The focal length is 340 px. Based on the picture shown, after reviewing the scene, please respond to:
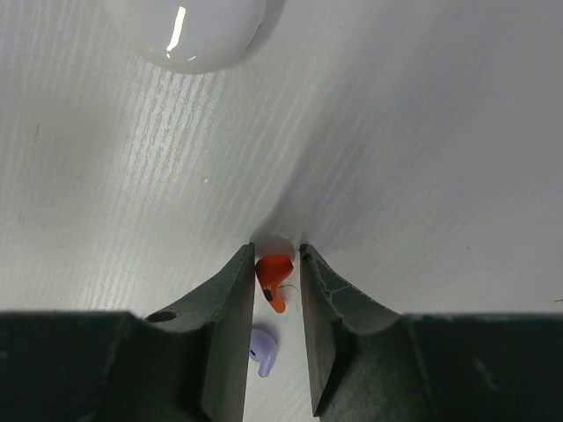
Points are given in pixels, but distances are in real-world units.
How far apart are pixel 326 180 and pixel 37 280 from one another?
0.494 feet

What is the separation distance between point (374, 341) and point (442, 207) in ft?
0.365

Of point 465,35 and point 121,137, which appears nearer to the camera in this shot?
point 465,35

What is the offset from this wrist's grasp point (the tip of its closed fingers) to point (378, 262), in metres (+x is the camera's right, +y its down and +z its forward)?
(0.044, 0.005, 0.001)

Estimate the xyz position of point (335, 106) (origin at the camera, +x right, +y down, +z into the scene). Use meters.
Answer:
(0.019, -0.038, 0.123)

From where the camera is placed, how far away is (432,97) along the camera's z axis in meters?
0.119

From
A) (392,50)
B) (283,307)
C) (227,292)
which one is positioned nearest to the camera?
(227,292)

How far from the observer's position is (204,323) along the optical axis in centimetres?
6.8

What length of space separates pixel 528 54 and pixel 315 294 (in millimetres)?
105

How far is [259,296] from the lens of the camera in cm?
16.3

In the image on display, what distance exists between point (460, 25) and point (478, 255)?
9.0 centimetres

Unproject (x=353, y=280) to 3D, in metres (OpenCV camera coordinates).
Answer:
(0.032, 0.031, 0.155)

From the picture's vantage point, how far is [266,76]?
120 mm

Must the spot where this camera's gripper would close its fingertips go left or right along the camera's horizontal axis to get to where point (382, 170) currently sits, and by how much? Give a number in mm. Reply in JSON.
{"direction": "right", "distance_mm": 41}

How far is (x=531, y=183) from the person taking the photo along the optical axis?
0.130m

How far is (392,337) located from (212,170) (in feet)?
0.370

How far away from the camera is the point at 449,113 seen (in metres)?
0.121

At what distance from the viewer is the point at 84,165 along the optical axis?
0.140m

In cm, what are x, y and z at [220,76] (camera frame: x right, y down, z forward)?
(-2.2, -4.8, 12.1)

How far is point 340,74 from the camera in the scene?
0.388 feet

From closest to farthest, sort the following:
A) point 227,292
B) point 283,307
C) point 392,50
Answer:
point 227,292, point 392,50, point 283,307

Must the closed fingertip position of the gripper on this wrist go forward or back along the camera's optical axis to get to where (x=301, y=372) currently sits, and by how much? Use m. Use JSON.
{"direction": "forward", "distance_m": 0.034}

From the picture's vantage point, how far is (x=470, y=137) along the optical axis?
0.124 m

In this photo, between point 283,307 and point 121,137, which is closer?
point 121,137

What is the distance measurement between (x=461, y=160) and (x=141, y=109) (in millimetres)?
122

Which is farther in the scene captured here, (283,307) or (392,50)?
(283,307)

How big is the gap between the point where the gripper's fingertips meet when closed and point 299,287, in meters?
0.023
